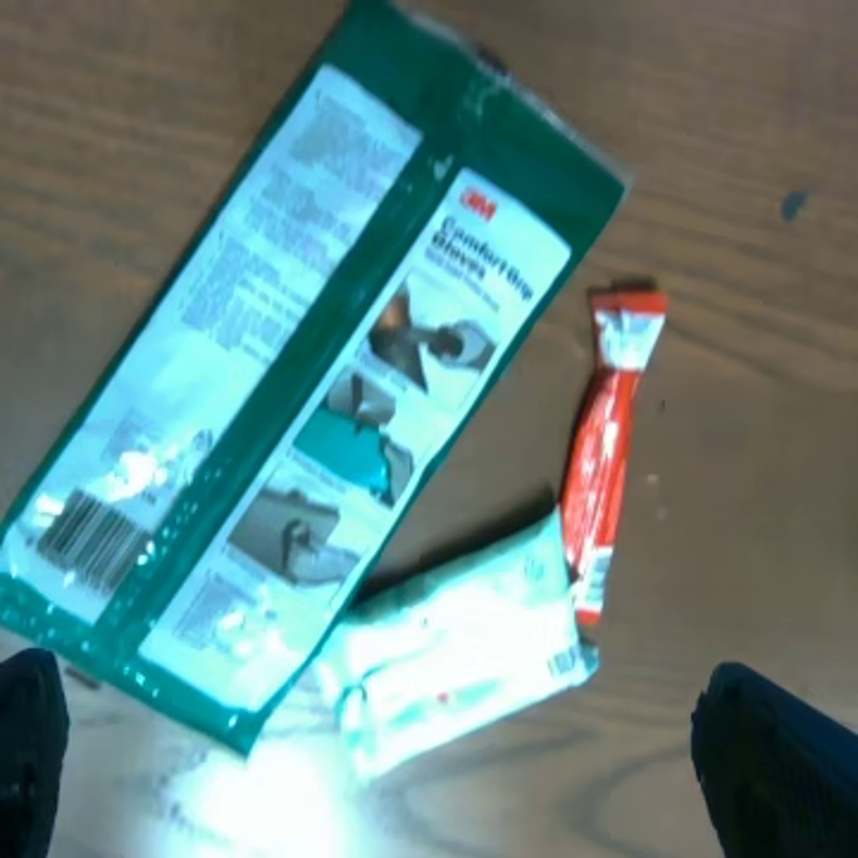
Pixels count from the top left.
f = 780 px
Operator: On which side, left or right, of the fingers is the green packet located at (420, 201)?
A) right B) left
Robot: A
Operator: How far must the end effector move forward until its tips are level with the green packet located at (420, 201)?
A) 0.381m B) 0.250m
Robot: B
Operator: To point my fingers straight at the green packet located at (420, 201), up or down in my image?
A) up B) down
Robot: A
